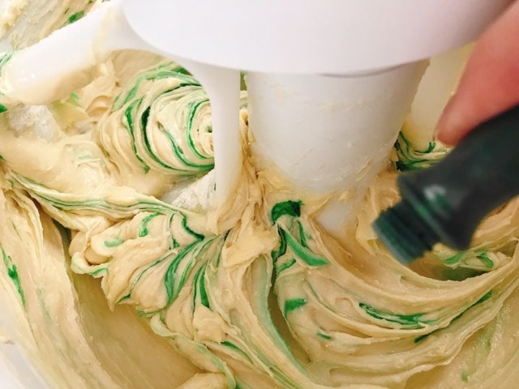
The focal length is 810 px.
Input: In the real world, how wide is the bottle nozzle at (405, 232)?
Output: 1.4 cm
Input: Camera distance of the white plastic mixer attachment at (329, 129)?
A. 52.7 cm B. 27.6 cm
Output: B. 27.6 cm
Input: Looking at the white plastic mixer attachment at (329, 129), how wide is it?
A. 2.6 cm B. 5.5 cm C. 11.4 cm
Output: B. 5.5 cm
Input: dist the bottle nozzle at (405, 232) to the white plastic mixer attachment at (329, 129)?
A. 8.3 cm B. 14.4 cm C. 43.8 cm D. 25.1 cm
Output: A. 8.3 cm
